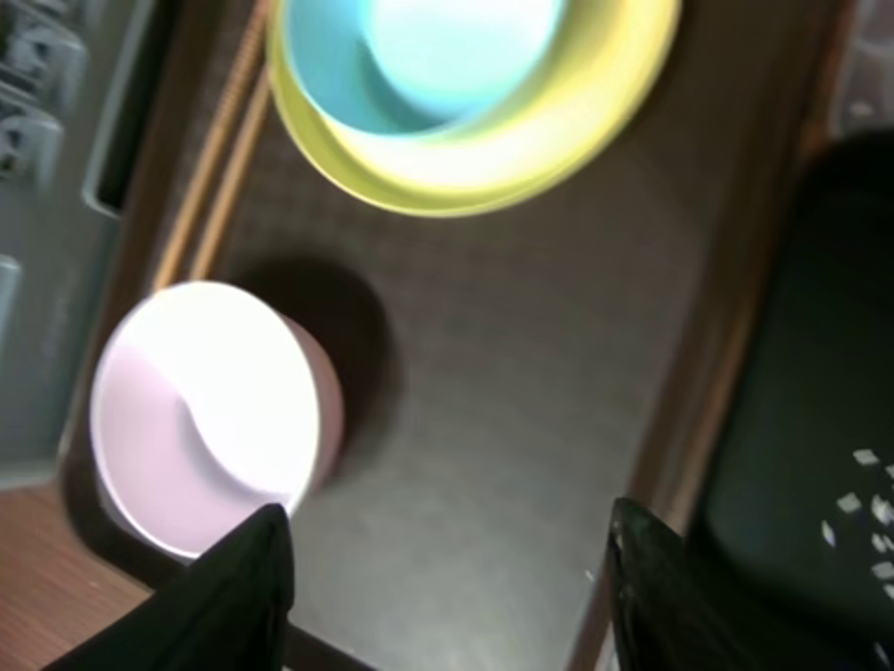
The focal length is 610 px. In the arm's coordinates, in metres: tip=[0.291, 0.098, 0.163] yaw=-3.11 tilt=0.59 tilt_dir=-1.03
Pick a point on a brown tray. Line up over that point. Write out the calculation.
Brown tray: pixel (531, 328)
Going straight down, the gripper lands at: (564, 444)
Error right in the picture ≈ -0.013 m
Error up in the picture ≈ 0.049 m
Picture right, in the arm's axes = (cos(yaw), sin(yaw)) = (cos(-3.11), sin(-3.11)) = (-1.000, -0.032)
Picture up, in the arm's axes = (-sin(yaw), cos(yaw)) = (0.032, -1.000)
Move = error right · picture right + error up · picture up = -0.013 · (-1.000, -0.032) + 0.049 · (0.032, -1.000) = (0.015, -0.049) m
Goal = tip + move = (0.291, 0.098) + (0.015, -0.049) = (0.306, 0.049) m
Length of the move = √(0.015² + (-0.049)²) = 0.051 m
Lined up to begin with (within 0.02 m)? 0.051 ≥ 0.02, so no
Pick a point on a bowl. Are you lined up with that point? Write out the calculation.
Bowl: pixel (216, 401)
Going straight down, the gripper lands at: (564, 444)
Error right in the picture ≈ -0.177 m
Error up in the picture ≈ 0.015 m
Picture right, in the arm's axes = (cos(yaw), sin(yaw)) = (cos(-3.11), sin(-3.11)) = (-1.000, -0.032)
Picture up, in the arm's axes = (-sin(yaw), cos(yaw)) = (0.032, -1.000)
Move = error right · picture right + error up · picture up = -0.177 · (-1.000, -0.032) + 0.015 · (0.032, -1.000) = (0.177, -0.009) m
Goal = tip + move = (0.291, 0.098) + (0.177, -0.009) = (0.468, 0.089) m
Length of the move = √(0.177² + (-0.009)²) = 0.177 m
Lined up (within 0.02 m)? 0.177 ≥ 0.02, so no
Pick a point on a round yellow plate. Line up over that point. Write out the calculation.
Round yellow plate: pixel (470, 170)
Going straight down, the gripper lands at: (564, 444)
Error right in the picture ≈ -0.040 m
Error up in the picture ≈ 0.121 m
Picture right, in the arm's axes = (cos(yaw), sin(yaw)) = (cos(-3.11), sin(-3.11)) = (-1.000, -0.032)
Picture up, in the arm's axes = (-sin(yaw), cos(yaw)) = (0.032, -1.000)
Move = error right · picture right + error up · picture up = -0.040 · (-1.000, -0.032) + 0.121 · (0.032, -1.000) = (0.044, -0.120) m
Goal = tip + move = (0.291, 0.098) + (0.044, -0.120) = (0.335, -0.022) m
Length of the move = √(0.044² + (-0.120)²) = 0.128 m
Lined up to begin with (within 0.02 m)? 0.128 ≥ 0.02, so no
